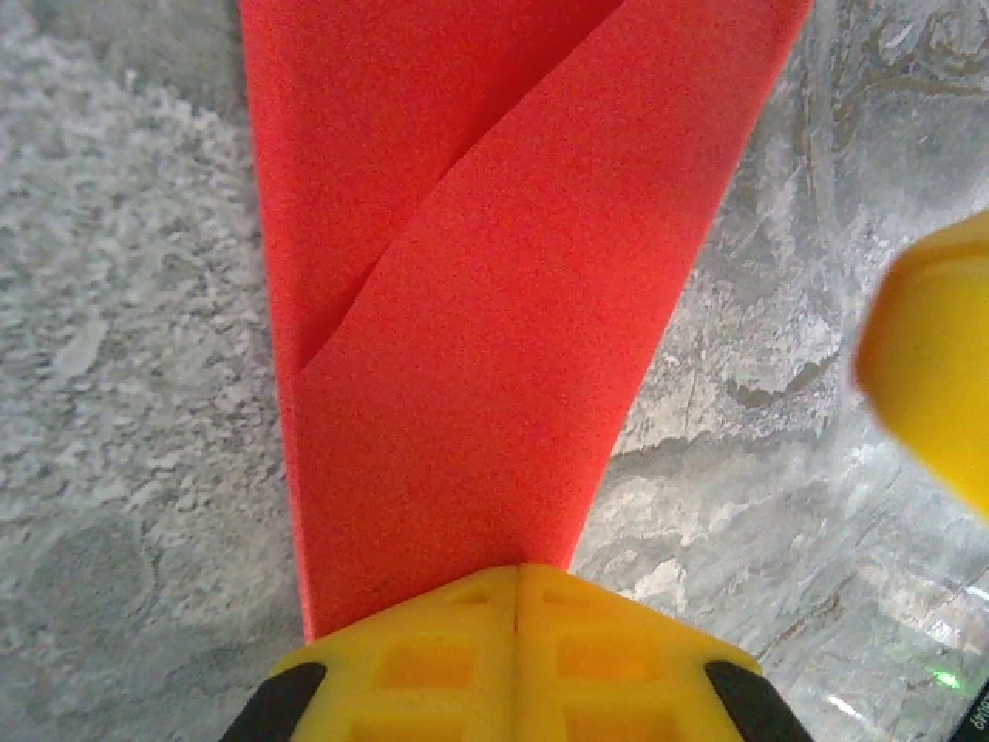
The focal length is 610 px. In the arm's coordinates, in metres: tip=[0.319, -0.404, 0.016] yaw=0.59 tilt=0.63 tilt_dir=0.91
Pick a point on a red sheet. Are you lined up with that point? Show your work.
Red sheet: pixel (492, 176)
Spot straight below the gripper: (506, 596)
Offset right in the picture ≈ -0.006 m
Offset up in the picture ≈ 0.062 m
Picture right, in the arm's axes = (cos(yaw), sin(yaw)) = (cos(0.59), sin(0.59)) = (0.831, 0.556)
Picture up, in the arm's axes = (-sin(yaw), cos(yaw)) = (-0.556, 0.831)
Move = offset right * picture right + offset up * picture up = -0.006 * (0.831, 0.556) + 0.062 * (-0.556, 0.831) = (-0.039, 0.048) m
Goal = tip + move = (0.319, -0.404) + (-0.039, 0.048) = (0.280, -0.356) m
Distance to move = sqrt((-0.039)^2 + 0.048^2) = 0.062 m
Lined up (within 0.02 m)? 0.062 >= 0.02, so no
